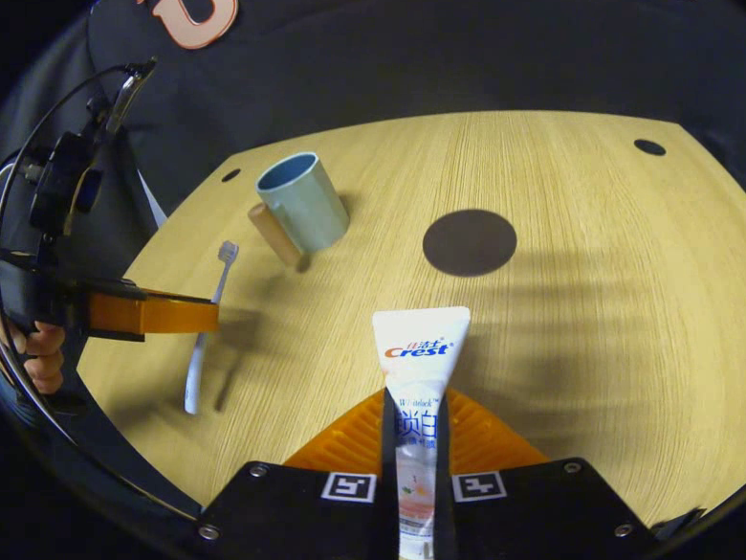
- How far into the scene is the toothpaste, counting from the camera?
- Approximately 0.132 m.
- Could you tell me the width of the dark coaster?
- Roughly 0.101 m.
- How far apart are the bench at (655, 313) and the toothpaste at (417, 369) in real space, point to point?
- It's about 0.233 m.
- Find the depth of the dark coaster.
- The depth is 0.319 m.
